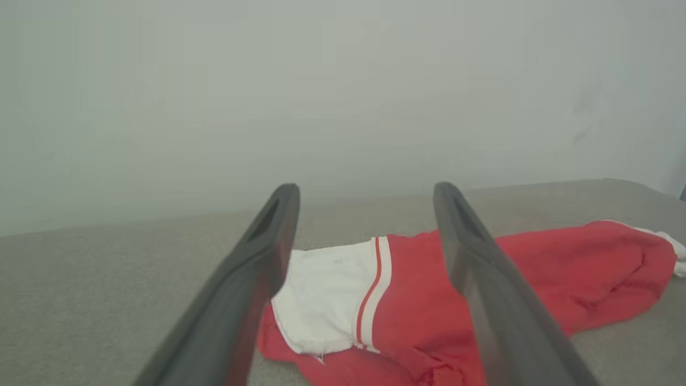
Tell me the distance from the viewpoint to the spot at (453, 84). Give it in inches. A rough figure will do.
24 inches

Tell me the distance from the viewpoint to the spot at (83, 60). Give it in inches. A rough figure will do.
20 inches

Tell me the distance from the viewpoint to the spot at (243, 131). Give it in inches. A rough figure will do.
23 inches

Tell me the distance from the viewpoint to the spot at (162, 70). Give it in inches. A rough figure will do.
21 inches

